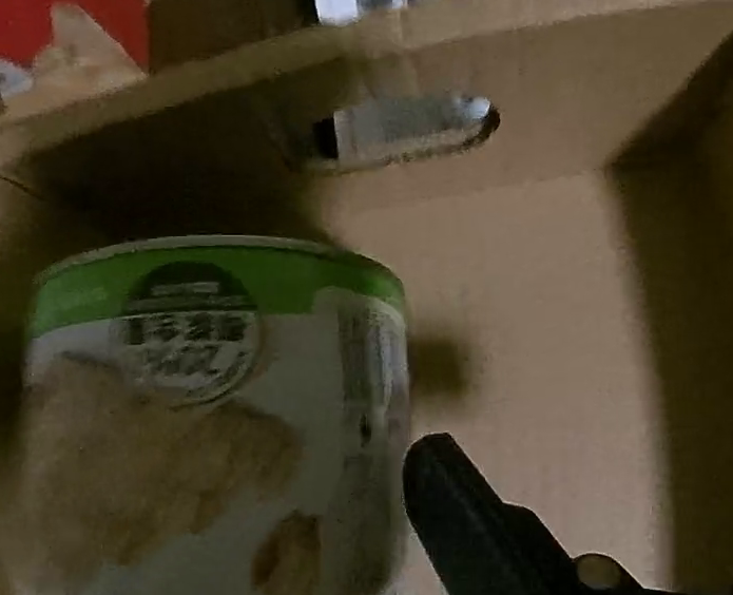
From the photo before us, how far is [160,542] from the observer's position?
105 mm

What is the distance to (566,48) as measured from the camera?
0.464ft

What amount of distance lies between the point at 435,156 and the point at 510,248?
4.1 centimetres

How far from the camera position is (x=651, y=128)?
178 millimetres

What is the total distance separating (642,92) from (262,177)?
114 mm

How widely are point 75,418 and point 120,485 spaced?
17 millimetres

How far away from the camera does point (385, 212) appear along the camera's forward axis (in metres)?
0.218

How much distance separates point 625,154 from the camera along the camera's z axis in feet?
0.645

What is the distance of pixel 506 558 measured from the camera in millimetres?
88

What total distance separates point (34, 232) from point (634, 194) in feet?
0.626

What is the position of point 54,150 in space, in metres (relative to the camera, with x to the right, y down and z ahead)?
(-0.084, -0.041, 0.160)

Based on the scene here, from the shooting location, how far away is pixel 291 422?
115 mm

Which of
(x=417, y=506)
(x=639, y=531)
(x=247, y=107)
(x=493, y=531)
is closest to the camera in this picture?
(x=493, y=531)

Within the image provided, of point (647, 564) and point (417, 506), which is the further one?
point (647, 564)

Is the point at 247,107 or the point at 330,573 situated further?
the point at 247,107

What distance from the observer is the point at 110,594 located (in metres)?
0.102

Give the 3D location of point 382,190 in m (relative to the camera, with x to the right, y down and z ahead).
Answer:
(0.006, -0.034, 0.206)

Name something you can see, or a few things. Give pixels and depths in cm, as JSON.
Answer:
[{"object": "can", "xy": [214, 565], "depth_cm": 10.4}]
